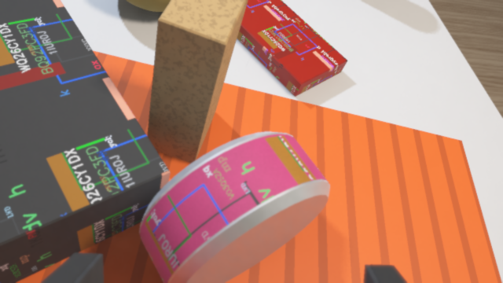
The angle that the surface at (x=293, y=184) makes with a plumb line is 78°.
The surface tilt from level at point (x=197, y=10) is 0°.
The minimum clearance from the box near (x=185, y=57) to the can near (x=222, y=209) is 36 millimetres.
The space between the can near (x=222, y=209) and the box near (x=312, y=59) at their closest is 94 millimetres.
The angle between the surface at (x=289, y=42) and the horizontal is 0°.
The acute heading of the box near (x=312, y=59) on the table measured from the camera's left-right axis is 49°.
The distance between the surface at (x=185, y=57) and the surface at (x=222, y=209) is 75 millimetres.
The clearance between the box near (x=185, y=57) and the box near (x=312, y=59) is 62 millimetres.
